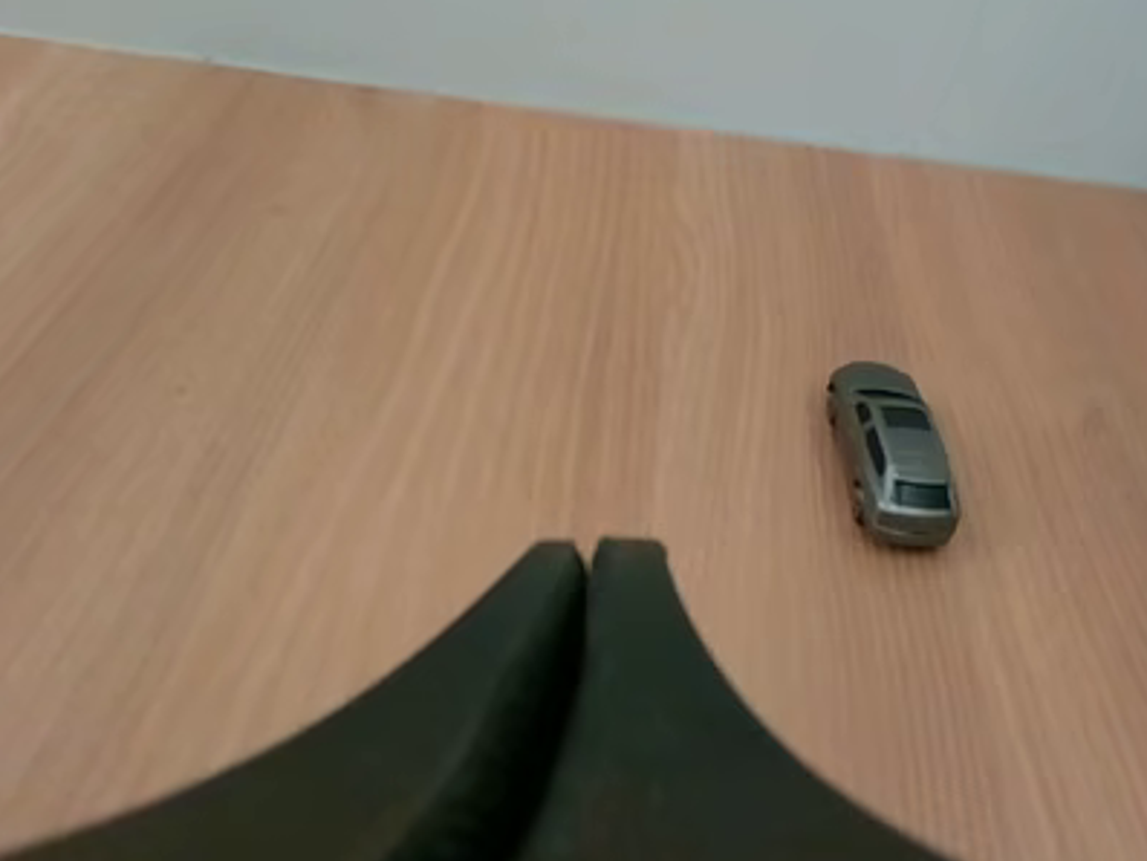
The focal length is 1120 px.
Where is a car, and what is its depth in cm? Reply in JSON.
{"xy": [882, 426], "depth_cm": 31.5}
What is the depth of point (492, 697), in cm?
7.7
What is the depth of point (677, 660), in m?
0.089
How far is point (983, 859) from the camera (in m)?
0.237
